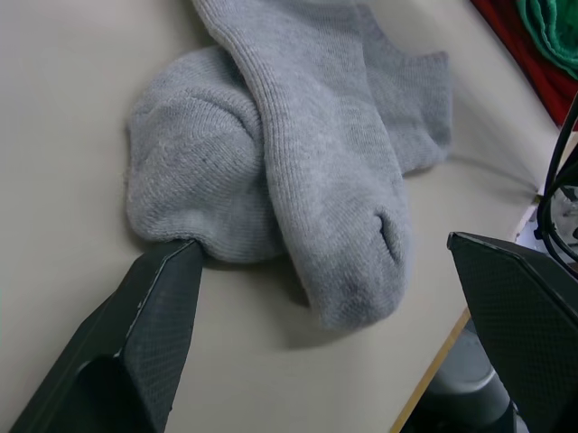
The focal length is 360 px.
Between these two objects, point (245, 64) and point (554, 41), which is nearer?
point (245, 64)

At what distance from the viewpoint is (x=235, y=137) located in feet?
0.302

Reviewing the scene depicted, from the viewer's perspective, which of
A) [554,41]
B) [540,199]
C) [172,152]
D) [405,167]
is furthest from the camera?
[554,41]

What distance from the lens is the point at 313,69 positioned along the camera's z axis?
13.3 centimetres

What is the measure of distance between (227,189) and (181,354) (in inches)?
1.59

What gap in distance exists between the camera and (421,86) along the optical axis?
184 millimetres

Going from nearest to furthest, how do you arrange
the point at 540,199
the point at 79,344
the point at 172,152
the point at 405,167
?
the point at 79,344 < the point at 172,152 < the point at 405,167 < the point at 540,199

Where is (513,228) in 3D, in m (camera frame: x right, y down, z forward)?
(0.139, 0.008, 0.215)

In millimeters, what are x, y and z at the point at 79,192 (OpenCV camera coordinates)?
(-51, -6, 87)

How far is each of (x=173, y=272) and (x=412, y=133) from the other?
0.138m

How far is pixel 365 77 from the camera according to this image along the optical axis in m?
0.152

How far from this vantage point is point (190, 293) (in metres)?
0.086

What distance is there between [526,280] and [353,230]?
1.62 inches

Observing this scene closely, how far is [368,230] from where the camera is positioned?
9.8 centimetres

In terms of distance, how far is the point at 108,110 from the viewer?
0.096m

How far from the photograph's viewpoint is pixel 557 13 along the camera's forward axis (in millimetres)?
339

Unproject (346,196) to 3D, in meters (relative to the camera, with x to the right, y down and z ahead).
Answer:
(0.017, -0.006, 0.101)

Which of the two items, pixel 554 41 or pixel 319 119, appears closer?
pixel 319 119

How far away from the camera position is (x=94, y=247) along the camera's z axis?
0.279ft

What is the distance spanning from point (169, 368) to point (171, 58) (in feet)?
0.301

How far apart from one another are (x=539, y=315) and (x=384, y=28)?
7.56 inches

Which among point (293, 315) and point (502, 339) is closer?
point (502, 339)

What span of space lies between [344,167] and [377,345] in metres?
0.062
